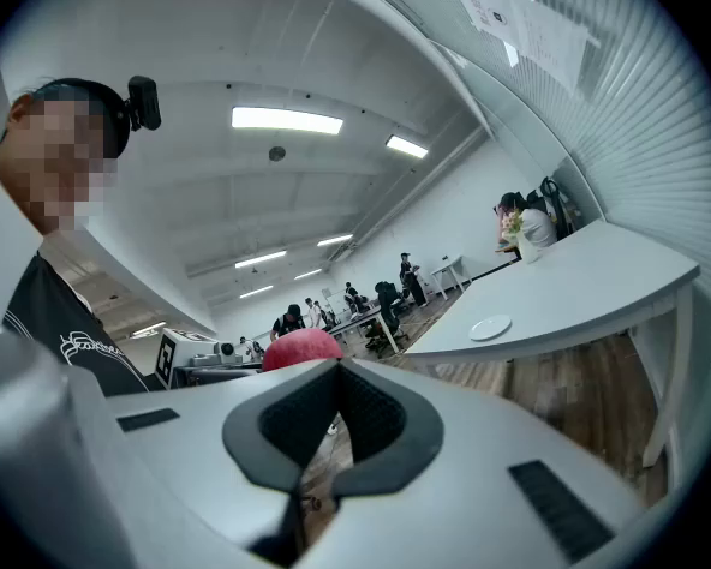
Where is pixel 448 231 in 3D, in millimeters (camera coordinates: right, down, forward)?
(2522, -1408, 4502)

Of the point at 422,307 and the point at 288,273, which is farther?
the point at 288,273

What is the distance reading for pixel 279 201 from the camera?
3743 millimetres

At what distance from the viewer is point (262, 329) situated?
19.519 ft

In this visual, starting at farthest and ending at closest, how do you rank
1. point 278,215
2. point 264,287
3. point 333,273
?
point 333,273 → point 264,287 → point 278,215

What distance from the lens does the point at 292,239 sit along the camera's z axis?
5453 millimetres

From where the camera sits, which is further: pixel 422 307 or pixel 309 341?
pixel 422 307

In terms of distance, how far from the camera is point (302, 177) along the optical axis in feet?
11.245

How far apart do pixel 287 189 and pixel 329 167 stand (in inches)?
41.63

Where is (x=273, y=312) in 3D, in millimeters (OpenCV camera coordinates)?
(-2981, 1059, 6220)

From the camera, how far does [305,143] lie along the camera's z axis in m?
2.620

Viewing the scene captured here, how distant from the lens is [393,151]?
370.0cm

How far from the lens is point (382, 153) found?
11.914ft

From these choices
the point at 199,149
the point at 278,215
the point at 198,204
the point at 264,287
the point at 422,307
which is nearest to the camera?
the point at 199,149

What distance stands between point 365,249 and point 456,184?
12.378ft

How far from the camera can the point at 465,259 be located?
4.434 m

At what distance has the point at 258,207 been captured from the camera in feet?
11.759

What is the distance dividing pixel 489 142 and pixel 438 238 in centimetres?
276.4

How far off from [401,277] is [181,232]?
587.4 centimetres

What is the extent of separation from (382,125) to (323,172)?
160.0 centimetres

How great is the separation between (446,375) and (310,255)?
5.834 meters

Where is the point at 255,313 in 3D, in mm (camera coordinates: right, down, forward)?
(-3639, 1117, 6063)

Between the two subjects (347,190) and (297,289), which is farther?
(297,289)
